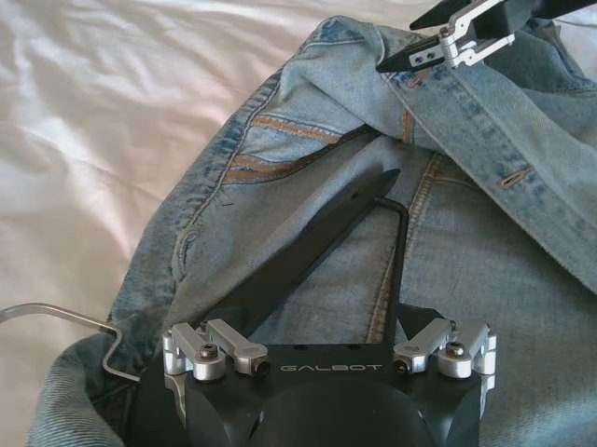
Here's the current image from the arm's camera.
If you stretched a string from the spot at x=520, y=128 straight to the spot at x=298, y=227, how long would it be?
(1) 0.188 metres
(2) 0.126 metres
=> (1) 0.188 metres
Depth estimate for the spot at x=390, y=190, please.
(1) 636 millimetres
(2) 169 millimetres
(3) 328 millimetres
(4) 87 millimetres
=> (3) 328 millimetres
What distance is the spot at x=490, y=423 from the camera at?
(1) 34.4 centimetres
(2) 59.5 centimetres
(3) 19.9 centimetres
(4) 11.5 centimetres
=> (3) 19.9 centimetres
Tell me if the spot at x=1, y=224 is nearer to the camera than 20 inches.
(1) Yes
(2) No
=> (1) Yes
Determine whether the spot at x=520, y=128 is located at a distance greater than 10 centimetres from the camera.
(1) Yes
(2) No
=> (1) Yes
